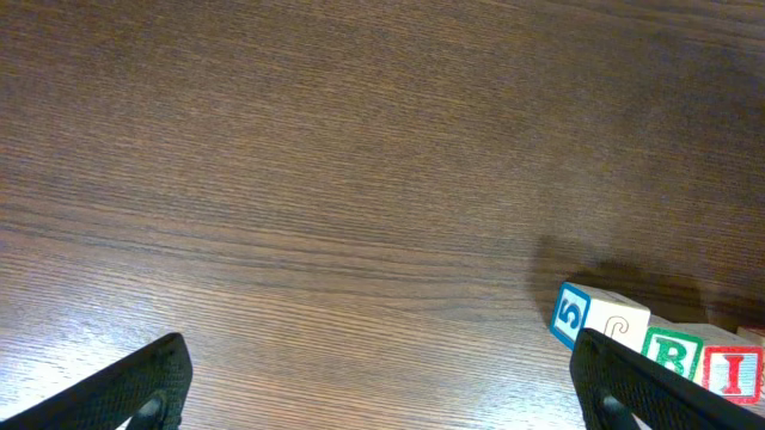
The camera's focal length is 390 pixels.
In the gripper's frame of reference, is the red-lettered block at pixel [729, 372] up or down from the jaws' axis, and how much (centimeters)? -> 7.9 cm down
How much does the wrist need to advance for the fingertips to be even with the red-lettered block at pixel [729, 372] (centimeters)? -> 6.5 cm
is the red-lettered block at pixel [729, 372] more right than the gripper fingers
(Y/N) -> Y
